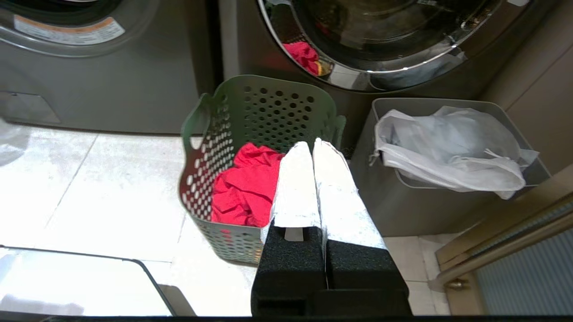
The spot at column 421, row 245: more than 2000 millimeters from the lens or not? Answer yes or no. No
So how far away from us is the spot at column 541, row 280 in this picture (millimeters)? ~496 millimeters
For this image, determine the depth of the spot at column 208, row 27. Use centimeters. ~66.8 centimeters
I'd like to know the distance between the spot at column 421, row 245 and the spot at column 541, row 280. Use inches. ~12.7 inches
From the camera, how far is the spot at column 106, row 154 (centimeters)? ~86.4 centimeters
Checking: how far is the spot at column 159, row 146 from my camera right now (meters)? ~0.904 meters
